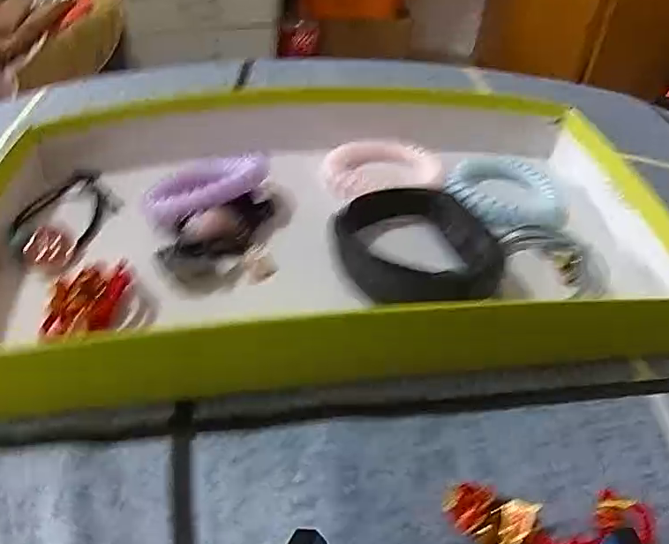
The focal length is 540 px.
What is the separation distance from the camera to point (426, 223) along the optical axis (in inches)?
8.59

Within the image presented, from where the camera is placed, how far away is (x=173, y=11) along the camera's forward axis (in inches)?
45.29

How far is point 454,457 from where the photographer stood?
0.14 m

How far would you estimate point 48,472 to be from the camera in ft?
0.44

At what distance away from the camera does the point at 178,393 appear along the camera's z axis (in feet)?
0.49

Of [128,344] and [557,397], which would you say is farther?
[557,397]

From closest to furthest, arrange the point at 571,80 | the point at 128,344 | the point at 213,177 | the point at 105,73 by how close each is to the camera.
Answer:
1. the point at 128,344
2. the point at 213,177
3. the point at 571,80
4. the point at 105,73

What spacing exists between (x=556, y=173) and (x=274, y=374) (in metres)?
0.19

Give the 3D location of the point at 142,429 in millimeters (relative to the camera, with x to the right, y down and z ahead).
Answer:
(-57, 42, 145)

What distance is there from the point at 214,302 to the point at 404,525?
9.7 cm

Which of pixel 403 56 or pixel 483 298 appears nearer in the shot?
pixel 483 298

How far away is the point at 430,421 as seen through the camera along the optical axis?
0.15m

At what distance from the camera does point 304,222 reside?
0.22 meters

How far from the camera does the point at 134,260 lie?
20.0cm

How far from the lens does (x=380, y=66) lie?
1.164 ft

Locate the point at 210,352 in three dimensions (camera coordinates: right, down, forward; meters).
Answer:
(-0.033, 0.020, 0.139)

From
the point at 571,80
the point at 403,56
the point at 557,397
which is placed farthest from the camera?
the point at 403,56

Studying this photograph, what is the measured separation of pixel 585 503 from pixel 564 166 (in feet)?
0.62

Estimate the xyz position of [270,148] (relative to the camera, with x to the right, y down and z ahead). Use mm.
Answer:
(-32, -60, 259)

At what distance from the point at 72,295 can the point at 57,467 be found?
0.193 ft

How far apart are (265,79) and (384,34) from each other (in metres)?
1.27

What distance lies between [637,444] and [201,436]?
13.2cm

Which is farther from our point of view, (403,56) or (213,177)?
(403,56)
